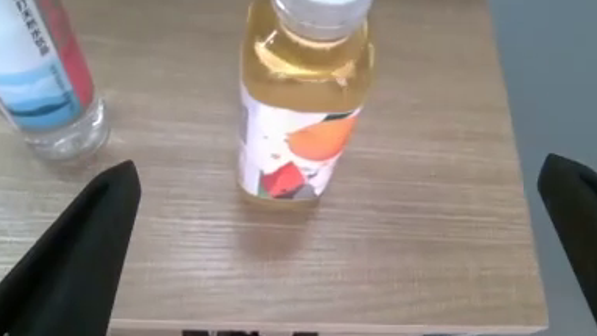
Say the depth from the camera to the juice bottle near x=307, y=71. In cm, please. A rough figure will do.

23

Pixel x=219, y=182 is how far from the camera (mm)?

357

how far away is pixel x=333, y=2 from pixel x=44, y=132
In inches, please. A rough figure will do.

8

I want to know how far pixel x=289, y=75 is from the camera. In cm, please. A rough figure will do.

23

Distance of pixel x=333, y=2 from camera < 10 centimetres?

no

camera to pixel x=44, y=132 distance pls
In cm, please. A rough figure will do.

30

